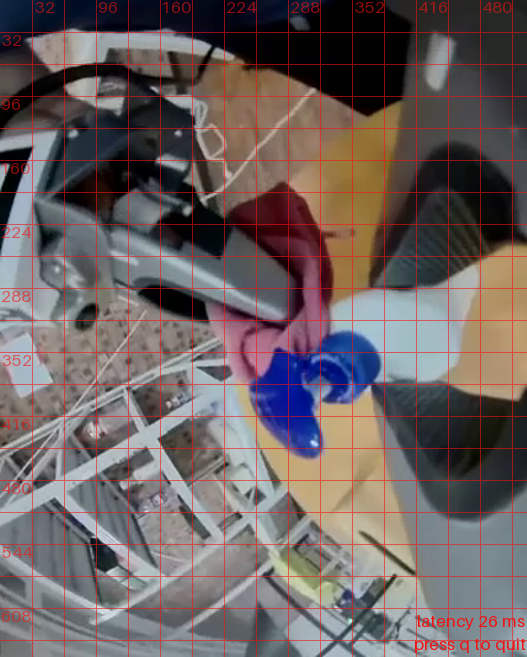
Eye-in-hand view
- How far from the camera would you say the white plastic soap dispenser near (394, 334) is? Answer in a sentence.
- From where the picture was taken, the white plastic soap dispenser near (394, 334) is about 9.8cm away.
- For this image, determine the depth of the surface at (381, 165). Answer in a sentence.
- The image puts the surface at (381, 165) at a depth of 18.0cm.
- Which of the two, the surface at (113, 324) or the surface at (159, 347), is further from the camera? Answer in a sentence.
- When the surface at (113, 324) and the surface at (159, 347) are compared by camera distance, the farther is the surface at (159, 347).
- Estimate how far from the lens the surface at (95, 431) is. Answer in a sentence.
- From the viewpoint of this photo, the surface at (95, 431) is 102.0cm away.
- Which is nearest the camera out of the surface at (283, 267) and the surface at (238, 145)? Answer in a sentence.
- When the surface at (283, 267) and the surface at (238, 145) are compared by distance to the camera, the closer is the surface at (283, 267).
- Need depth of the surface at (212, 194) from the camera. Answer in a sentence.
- The distance between the lens and the surface at (212, 194) is 142.6cm.
